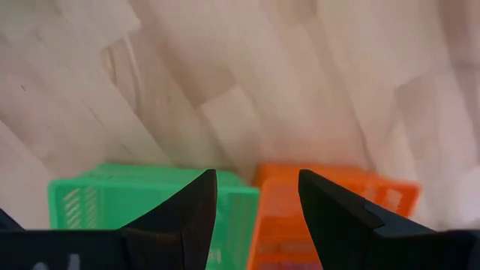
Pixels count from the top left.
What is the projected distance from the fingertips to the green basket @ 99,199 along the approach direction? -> 0.091 meters
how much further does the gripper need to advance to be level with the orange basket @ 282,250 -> 0.116 meters
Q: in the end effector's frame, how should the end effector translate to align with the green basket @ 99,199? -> left: 0.139 meters, down: 0.076 meters
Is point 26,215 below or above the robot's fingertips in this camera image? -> below
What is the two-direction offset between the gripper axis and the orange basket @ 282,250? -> right: 0.037 meters, down: 0.162 meters
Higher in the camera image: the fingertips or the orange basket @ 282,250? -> the fingertips
